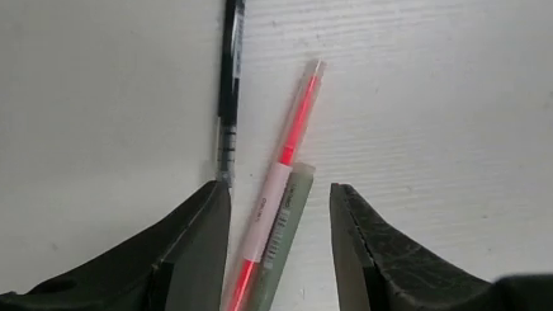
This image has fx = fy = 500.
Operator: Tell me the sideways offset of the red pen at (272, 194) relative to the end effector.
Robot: It comes to 0.006 m to the left.
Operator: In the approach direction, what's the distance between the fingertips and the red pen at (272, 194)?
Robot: Still 0.047 m.
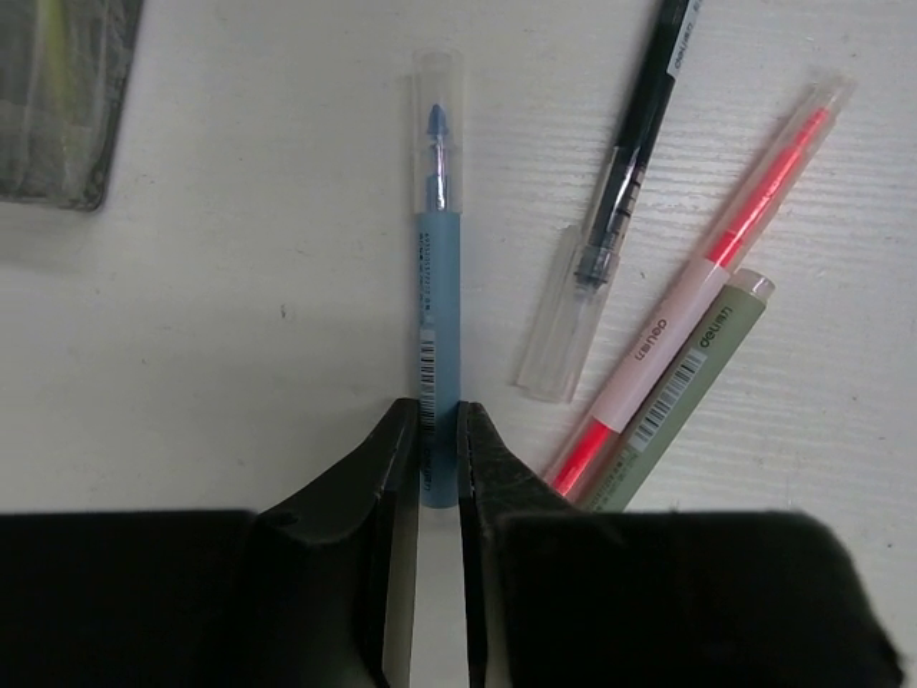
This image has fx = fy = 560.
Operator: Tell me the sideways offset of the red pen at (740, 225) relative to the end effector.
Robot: It comes to 0.075 m to the right.
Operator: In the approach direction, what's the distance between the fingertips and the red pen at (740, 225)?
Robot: Still 0.029 m.
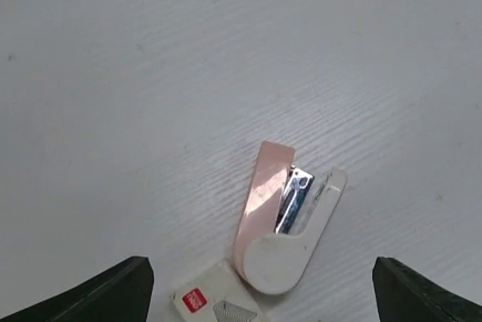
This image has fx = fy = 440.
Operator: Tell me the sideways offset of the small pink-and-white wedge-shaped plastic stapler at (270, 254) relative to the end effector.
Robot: It comes to 0.003 m to the right.
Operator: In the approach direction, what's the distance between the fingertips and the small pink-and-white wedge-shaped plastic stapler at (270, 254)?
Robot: Still 0.021 m.
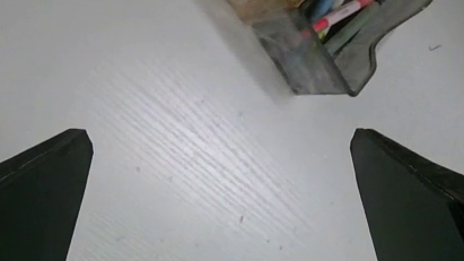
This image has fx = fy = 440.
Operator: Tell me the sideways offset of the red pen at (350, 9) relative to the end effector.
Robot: It comes to 0.108 m to the right.
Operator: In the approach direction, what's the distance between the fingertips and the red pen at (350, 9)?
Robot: Still 0.223 m.
